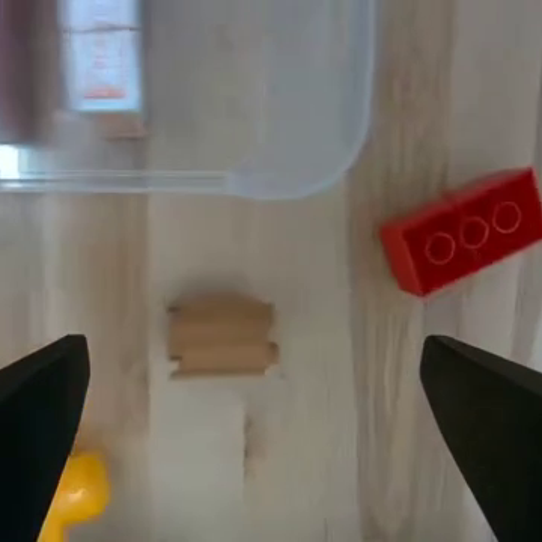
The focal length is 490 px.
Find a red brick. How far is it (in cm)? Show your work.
Pixel: (467, 231)
Opposite edges: (389, 265), (539, 198)
Size in the image = sqrt((539 - 389)^2 + (265 - 198)^2) = 164 px
Physical size ≈ 6.8 cm
Depth = focal length * physical size / size in the image = 490 * 6.8 / 164 = 20.3 cm
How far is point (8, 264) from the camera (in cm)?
20.5
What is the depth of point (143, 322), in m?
0.22
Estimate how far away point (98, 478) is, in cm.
20.9
